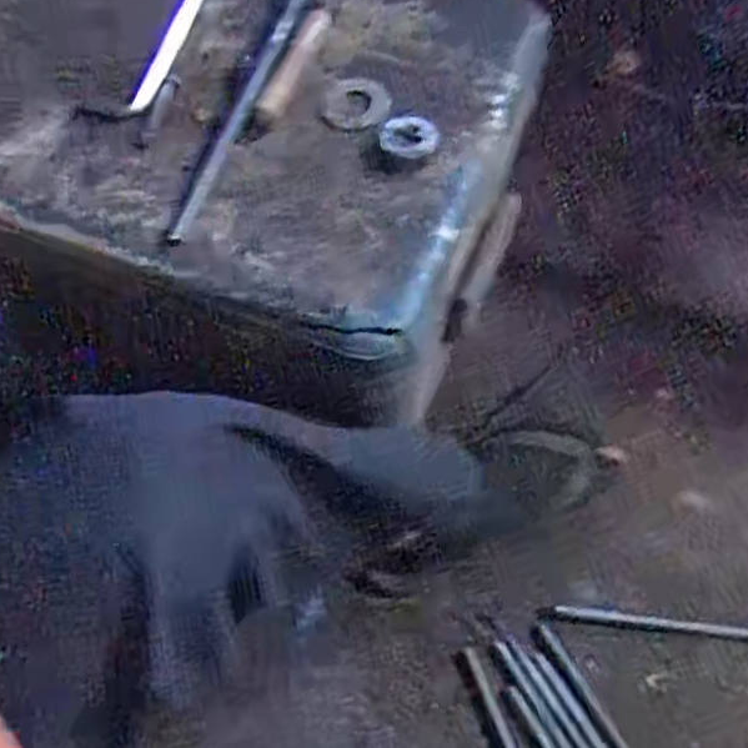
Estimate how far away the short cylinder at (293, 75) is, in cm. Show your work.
Opposite edges: (327, 9), (259, 125)
Real span ≈ 9.0 cm
Span in pixels = sqrt((327 - 259)^2 + (125 - 9)^2) = 134 px
Focal length ≈ 820 px
Depth = focal length * real span / span in pixels = 820 * 9.0 / 134 = 55.1 cm
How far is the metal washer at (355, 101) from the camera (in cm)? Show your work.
Opposite edges: (320, 104), (391, 104)
Real span ≈ 4.7 cm
Span in pixels = 391 - 320 = 71 px
Depth = focal length * real span / span in pixels = 820 * 4.7 / 71 = 54.3 cm
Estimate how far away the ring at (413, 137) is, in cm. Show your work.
Opposite edges: (377, 137), (440, 137)
Real span ≈ 3.9 cm
Span in pixels = 440 - 377 = 63 px
Depth = focal length * real span / span in pixels = 820 * 3.9 / 63 = 50.8 cm
